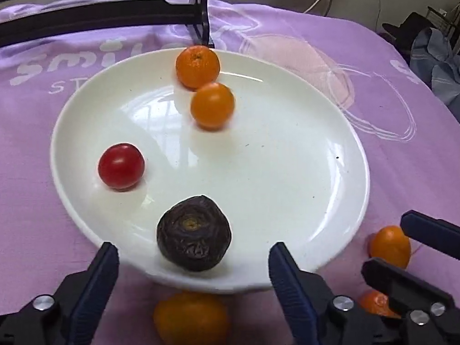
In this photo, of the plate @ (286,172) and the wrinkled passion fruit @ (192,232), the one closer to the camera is the wrinkled passion fruit.
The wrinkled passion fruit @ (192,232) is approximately 4 centimeters in width.
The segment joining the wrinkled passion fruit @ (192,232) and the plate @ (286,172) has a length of 11 centimeters.
